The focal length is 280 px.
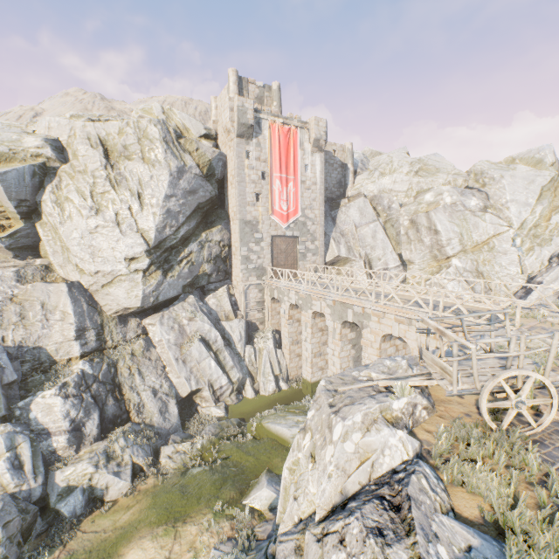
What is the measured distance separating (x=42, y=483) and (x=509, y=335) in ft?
62.3

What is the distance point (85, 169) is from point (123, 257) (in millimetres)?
7005

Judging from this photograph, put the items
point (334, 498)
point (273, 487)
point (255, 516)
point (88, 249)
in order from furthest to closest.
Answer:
point (88, 249) > point (273, 487) > point (255, 516) > point (334, 498)

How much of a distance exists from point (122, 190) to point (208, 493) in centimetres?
1889

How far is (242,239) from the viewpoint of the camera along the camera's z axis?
77.7ft

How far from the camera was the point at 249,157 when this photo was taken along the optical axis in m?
23.7

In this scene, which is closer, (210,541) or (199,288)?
(210,541)

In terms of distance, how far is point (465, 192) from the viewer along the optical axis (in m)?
28.6

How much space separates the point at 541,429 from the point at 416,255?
26.5 meters

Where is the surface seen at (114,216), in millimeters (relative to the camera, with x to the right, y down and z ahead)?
(-11293, -4344, 19172)

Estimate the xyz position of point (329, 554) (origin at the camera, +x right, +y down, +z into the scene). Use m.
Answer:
(0.57, 3.13, 3.19)

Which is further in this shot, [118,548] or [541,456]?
[118,548]

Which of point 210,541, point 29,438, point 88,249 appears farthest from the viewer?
point 88,249

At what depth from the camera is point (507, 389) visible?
4707 mm

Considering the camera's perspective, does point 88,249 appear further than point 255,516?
Yes

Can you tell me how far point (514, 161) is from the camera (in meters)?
29.5

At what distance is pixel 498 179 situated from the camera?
91.3 feet

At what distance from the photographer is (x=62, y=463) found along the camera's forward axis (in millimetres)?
13312

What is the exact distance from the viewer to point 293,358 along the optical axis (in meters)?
23.2

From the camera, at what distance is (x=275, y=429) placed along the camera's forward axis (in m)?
15.4

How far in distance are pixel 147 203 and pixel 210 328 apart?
1004 centimetres

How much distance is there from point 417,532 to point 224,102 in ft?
87.6

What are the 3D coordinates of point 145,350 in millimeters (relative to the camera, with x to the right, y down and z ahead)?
(-9301, 4939, 19391)
